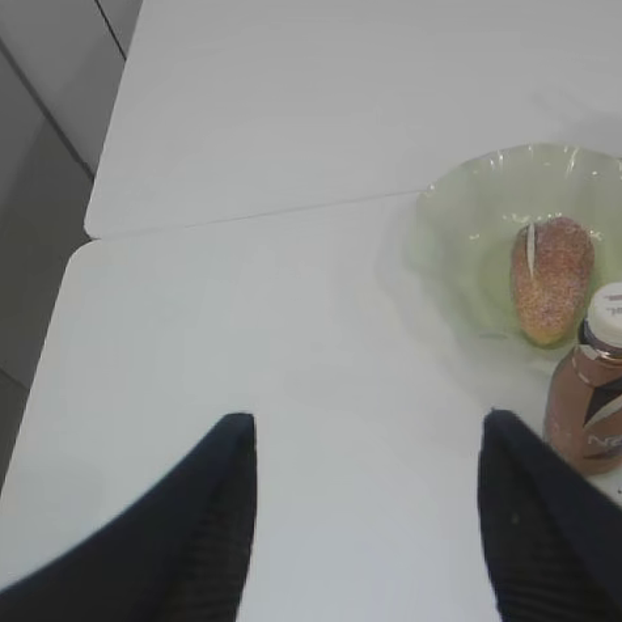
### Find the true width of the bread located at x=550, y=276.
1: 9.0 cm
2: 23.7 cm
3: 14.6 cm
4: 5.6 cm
4

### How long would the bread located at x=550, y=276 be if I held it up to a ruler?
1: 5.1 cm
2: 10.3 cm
2

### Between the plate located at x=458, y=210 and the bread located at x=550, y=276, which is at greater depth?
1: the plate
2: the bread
1

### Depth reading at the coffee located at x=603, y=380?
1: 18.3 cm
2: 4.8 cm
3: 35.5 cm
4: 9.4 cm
3

